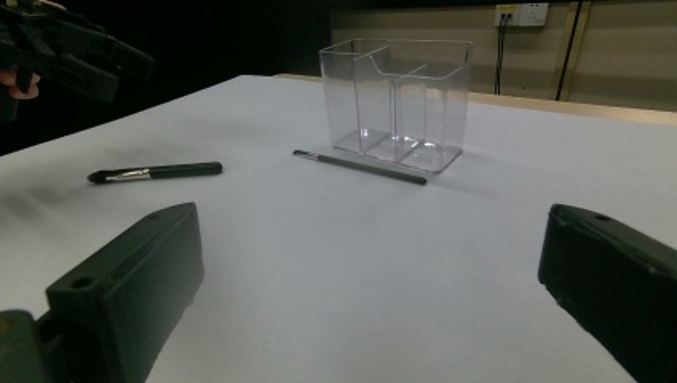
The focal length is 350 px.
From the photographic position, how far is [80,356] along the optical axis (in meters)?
0.056

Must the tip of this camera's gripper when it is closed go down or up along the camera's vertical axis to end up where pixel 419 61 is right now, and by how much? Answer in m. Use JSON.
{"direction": "up", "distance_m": 0.128}

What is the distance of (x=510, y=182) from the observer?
28.5cm

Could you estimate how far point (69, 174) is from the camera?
0.391m

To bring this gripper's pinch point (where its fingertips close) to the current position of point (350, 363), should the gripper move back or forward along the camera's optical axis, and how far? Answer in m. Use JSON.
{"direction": "forward", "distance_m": 0.058}

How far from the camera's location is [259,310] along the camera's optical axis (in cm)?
20.4

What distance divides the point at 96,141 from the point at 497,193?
508 mm

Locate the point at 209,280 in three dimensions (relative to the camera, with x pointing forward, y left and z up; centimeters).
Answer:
(22.9, 8.5, -5.9)

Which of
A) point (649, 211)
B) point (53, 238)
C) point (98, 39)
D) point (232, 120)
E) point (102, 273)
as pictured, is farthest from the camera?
point (232, 120)

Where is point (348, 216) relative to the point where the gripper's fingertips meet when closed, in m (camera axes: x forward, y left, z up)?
(0.158, 0.000, -0.013)

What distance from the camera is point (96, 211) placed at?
0.316m

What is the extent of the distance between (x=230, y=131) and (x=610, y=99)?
4.559 feet

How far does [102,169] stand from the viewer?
1.288 ft

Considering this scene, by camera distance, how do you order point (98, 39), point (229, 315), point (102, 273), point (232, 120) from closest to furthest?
1. point (102, 273)
2. point (229, 315)
3. point (98, 39)
4. point (232, 120)

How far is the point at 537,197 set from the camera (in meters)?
0.264

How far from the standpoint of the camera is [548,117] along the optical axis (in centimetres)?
38.3

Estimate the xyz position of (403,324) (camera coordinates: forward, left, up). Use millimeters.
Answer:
(185, -35, -72)

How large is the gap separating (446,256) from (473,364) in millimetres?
73

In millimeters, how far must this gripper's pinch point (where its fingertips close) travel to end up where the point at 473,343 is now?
108

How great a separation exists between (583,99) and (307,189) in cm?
139.8

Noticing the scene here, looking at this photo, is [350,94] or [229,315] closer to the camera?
[229,315]

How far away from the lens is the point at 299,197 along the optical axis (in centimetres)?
30.1

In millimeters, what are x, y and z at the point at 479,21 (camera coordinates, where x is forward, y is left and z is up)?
(1340, -551, 658)

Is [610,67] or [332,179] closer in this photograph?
[332,179]

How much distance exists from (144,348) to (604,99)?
1590 mm

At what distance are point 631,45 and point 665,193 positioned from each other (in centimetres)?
123.6

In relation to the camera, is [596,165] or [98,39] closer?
[596,165]
